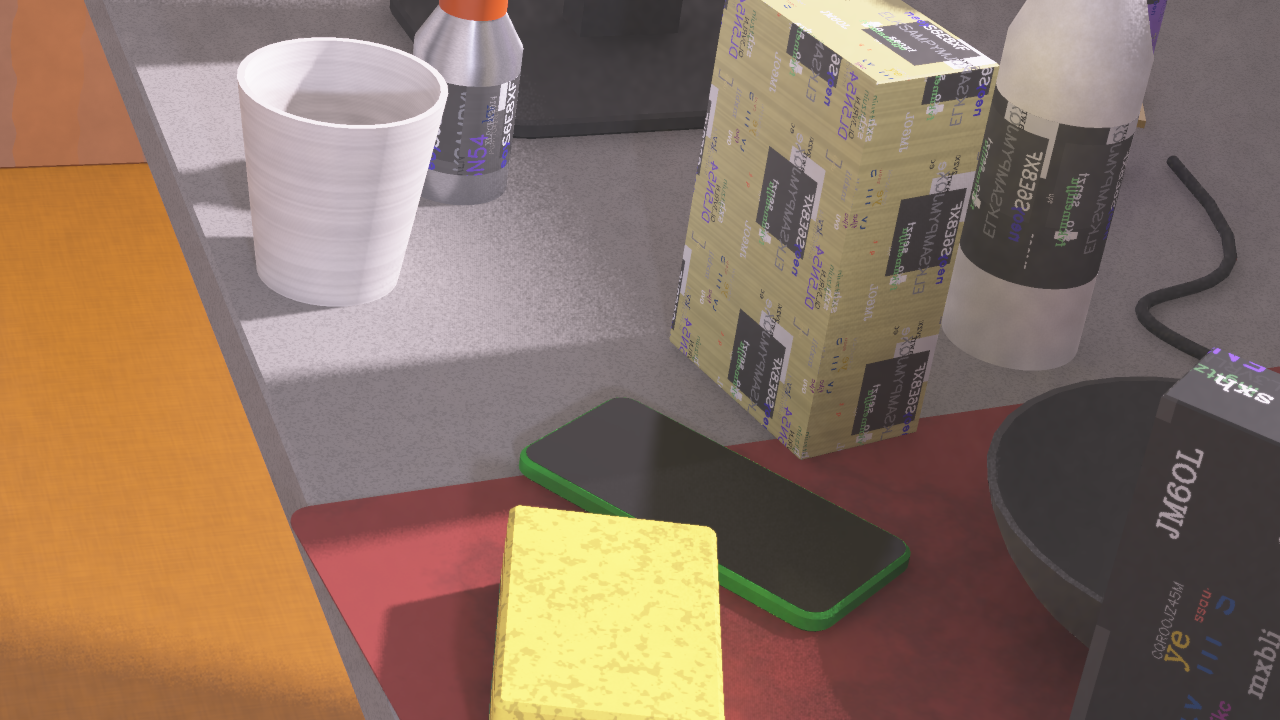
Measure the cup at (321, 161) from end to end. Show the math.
True size ≈ 11.2 cm
Opposite edges: (285, 296), (354, 39)
Size in pixels = √((354 − 285)² + (296 − 39)²) = 266 px
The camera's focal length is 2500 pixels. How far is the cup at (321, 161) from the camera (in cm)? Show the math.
Distance from the camera = focal length × true size ÷ size in pixels = 2500 × 11.2 ÷ 266 = 105.3 cm
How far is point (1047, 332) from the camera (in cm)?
105.4
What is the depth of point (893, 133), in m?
0.909
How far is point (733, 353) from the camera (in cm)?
100.0
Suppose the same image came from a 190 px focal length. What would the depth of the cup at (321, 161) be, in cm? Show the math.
Distance from the camera = focal length × true size ÷ size in pixels = 190 × 11.2 ÷ 266 = 8.0 cm
